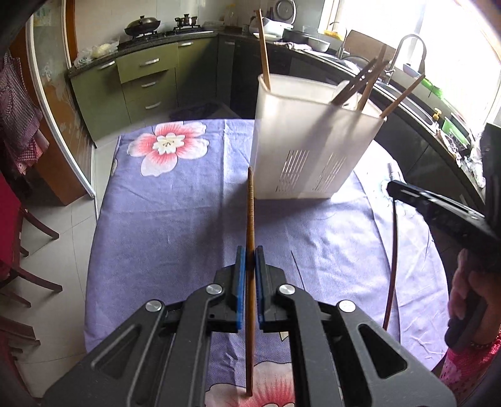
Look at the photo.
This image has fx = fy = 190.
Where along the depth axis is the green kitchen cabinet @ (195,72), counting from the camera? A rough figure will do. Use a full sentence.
In this image, the depth of the green kitchen cabinet @ (195,72) is roughly 1.36 metres.
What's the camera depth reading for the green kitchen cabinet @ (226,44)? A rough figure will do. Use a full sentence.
From the lens, the green kitchen cabinet @ (226,44) is about 1.15 metres away.
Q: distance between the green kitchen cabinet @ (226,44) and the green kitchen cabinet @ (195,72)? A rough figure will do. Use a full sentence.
Measured point to point, the green kitchen cabinet @ (226,44) and the green kitchen cabinet @ (195,72) are 0.38 metres apart.
